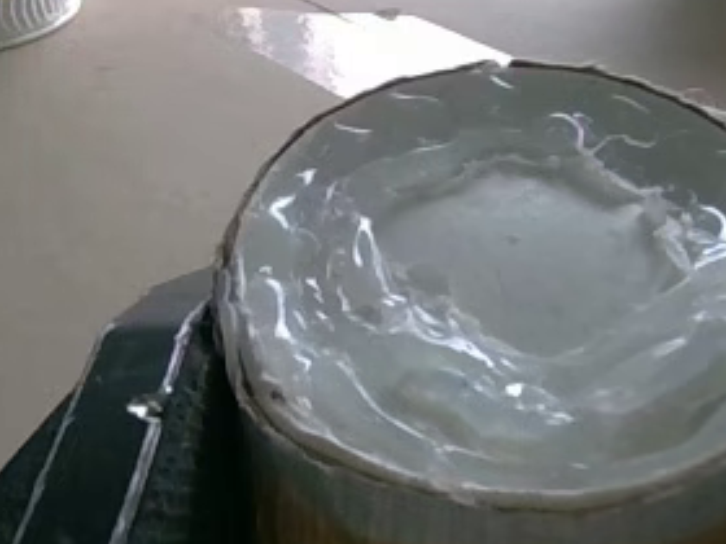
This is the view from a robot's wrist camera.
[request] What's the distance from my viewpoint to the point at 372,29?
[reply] ~34.7 centimetres.
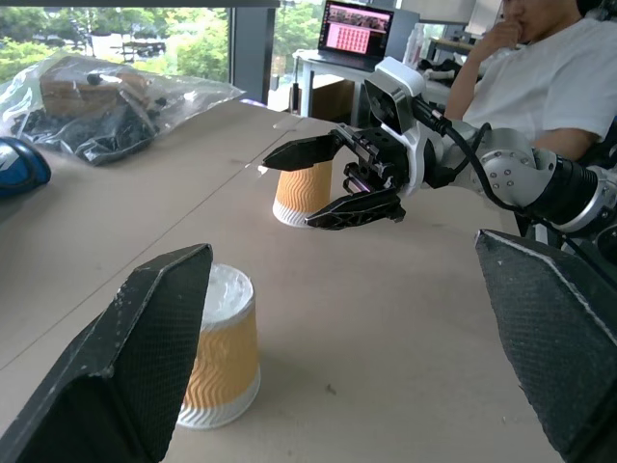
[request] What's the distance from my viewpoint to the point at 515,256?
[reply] ~7.7 centimetres.
